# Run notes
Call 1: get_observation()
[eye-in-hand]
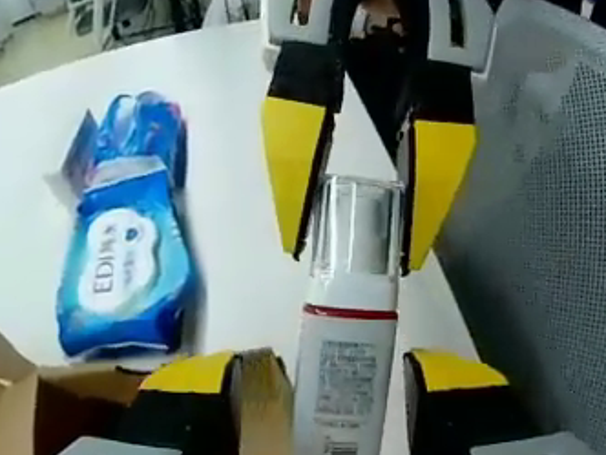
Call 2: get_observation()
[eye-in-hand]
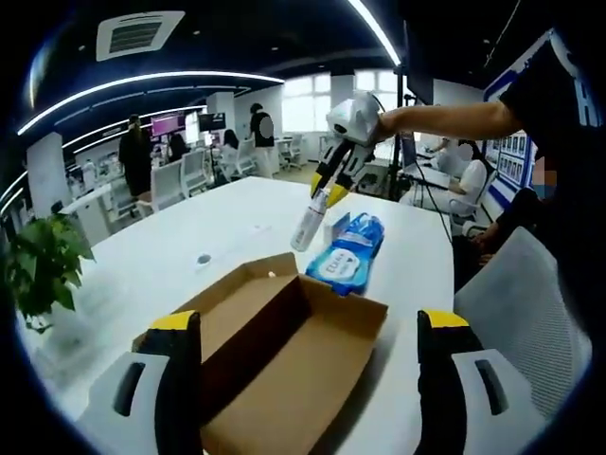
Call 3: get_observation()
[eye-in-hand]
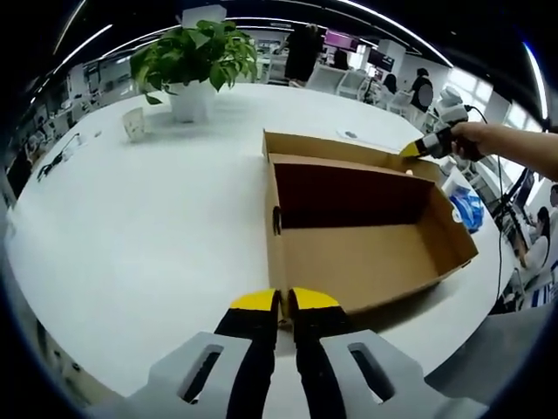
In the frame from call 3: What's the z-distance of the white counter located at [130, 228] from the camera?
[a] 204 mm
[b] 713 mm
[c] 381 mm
[a]
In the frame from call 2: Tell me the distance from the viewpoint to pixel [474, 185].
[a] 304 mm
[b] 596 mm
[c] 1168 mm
[c]
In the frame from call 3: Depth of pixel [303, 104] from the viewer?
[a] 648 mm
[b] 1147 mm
[a]
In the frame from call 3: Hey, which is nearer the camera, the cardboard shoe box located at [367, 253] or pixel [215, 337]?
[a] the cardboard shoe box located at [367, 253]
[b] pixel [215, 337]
[b]
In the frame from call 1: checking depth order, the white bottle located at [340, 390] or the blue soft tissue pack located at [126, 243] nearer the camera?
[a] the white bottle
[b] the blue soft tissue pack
[a]
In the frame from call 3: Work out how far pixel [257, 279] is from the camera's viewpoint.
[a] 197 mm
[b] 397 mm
[a]
